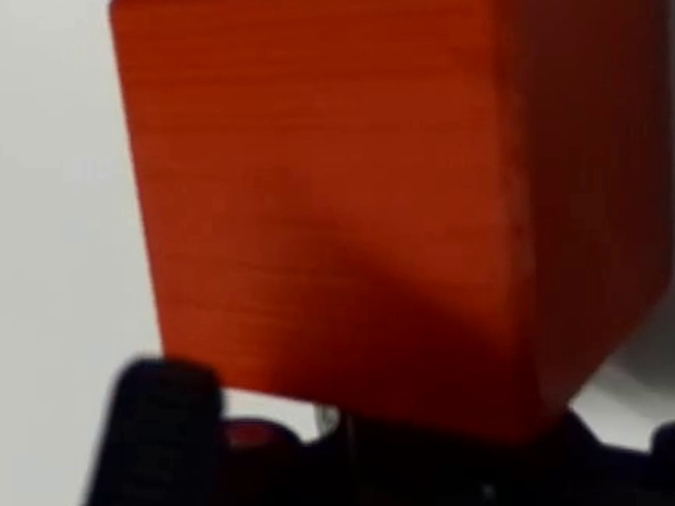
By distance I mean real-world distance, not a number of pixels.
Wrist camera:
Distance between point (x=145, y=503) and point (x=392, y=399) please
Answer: About 3.3 centimetres
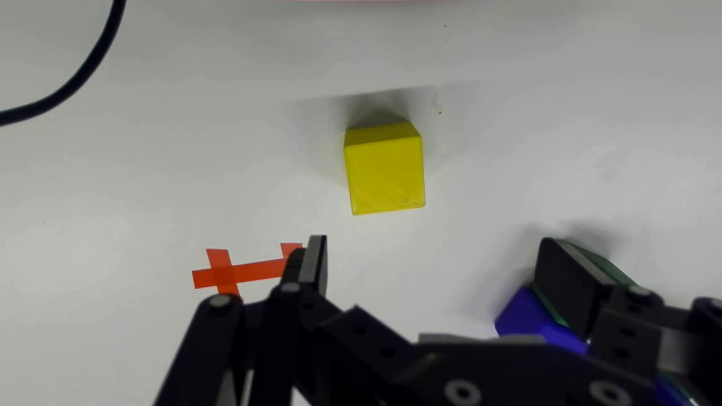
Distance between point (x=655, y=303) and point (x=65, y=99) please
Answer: About 35.9 centimetres
